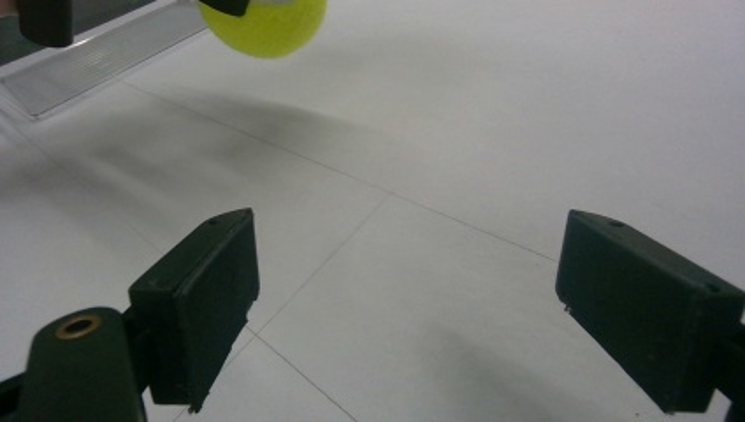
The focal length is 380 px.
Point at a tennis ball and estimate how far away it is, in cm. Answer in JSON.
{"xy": [278, 25], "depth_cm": 19.6}
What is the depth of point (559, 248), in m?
0.158
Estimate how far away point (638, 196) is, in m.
0.170
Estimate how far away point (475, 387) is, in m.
0.127
